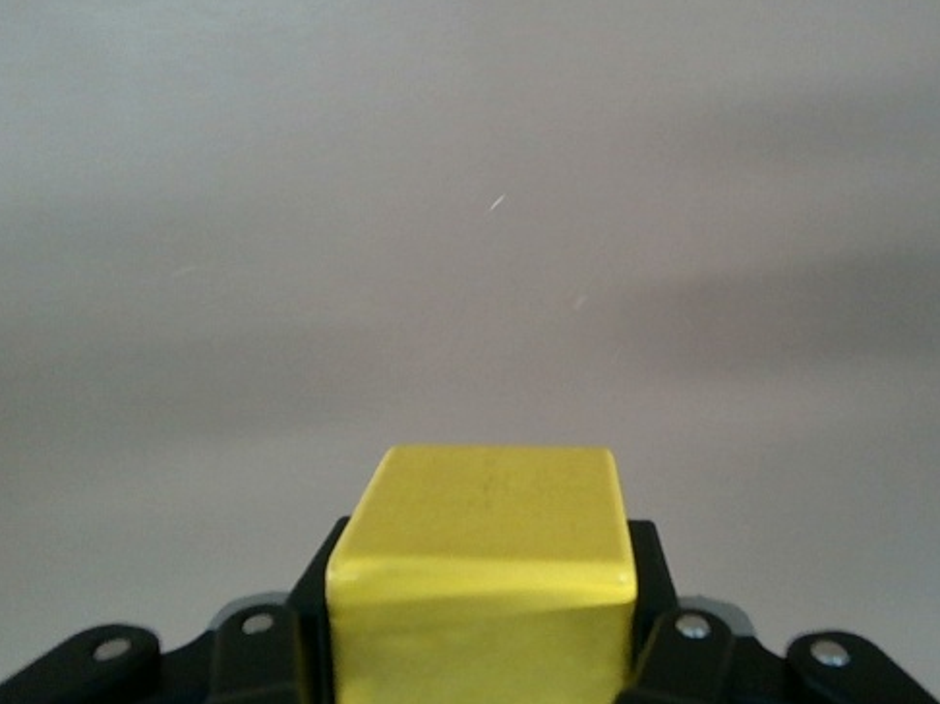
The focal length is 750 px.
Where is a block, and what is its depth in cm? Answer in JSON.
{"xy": [482, 565], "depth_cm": 12.7}
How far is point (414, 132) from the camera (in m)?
0.37
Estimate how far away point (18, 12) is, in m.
0.36
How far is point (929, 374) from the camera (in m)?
0.41
